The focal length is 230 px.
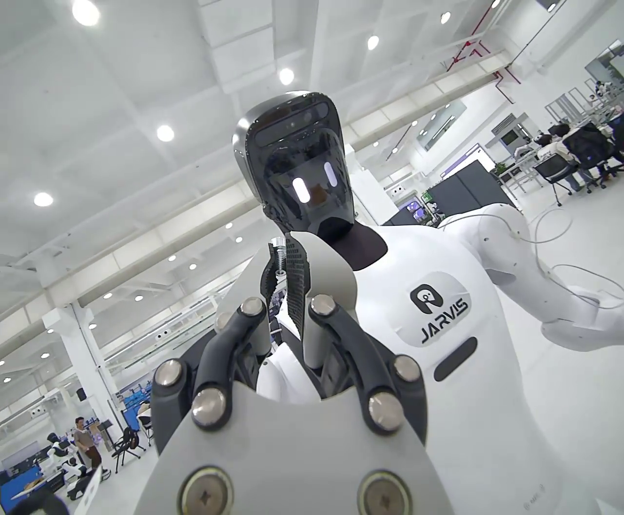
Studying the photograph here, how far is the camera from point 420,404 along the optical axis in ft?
0.204

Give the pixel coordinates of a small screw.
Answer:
(277, 249)

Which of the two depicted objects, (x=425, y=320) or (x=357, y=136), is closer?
(x=425, y=320)

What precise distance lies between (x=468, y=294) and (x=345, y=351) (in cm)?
26.5

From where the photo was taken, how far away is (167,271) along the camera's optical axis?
6.304 m

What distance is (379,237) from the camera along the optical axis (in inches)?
14.31

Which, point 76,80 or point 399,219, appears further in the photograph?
point 399,219

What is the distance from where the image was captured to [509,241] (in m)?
0.360

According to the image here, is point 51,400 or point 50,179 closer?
point 50,179

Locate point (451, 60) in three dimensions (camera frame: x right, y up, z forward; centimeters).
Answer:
(407.7, 502.3, 582.3)

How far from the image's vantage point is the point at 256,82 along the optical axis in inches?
151.85

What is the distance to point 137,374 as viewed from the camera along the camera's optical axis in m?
6.119

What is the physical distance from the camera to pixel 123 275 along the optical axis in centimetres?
492.4

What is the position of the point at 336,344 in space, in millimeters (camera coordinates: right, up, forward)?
(12, -32, 78)

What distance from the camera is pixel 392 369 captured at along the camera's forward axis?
71 mm

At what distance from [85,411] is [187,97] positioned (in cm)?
754.0

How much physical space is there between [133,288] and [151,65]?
4.977m

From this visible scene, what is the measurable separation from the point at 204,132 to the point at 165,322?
17.022ft
